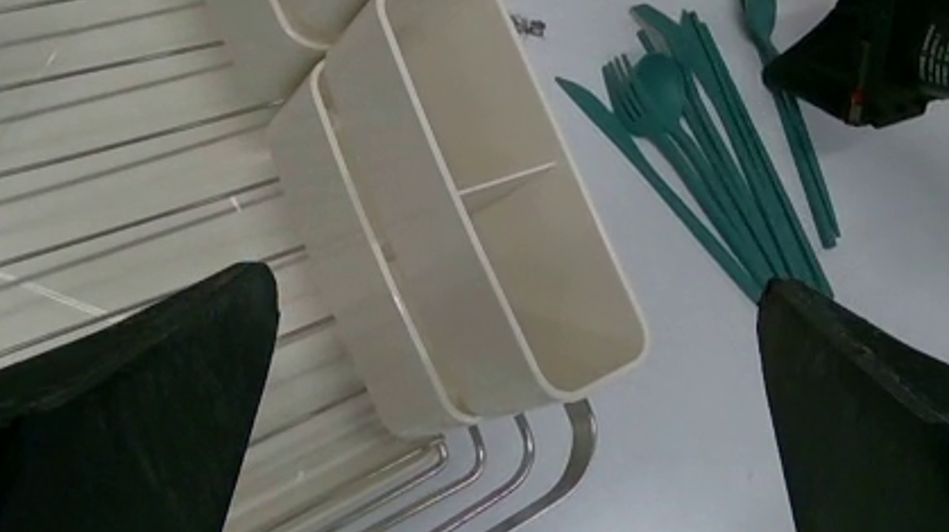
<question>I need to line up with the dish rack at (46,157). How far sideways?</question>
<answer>Approximately 192 mm left.</answer>
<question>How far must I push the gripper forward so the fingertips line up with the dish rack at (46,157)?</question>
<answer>146 mm.</answer>
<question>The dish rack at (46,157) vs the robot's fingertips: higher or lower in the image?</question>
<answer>The dish rack at (46,157) is higher in the image.</answer>
